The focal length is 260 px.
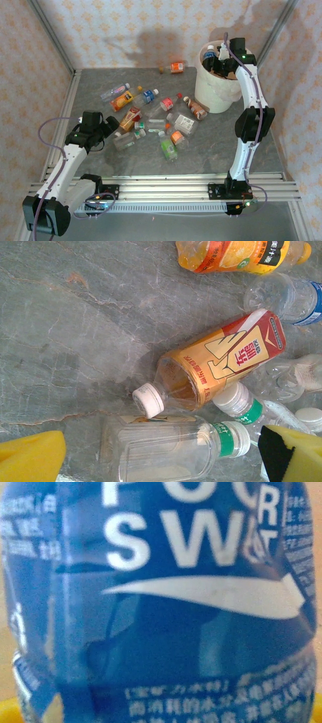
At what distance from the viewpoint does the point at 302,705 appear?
0.202 feet

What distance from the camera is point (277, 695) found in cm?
5.8

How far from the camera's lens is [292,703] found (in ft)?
0.196

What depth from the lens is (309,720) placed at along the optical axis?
61 mm

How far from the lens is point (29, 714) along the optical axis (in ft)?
0.202

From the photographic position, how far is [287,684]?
0.060m

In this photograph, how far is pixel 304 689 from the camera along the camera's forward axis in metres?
0.063

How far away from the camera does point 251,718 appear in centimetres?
5.3

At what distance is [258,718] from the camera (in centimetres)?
5.4
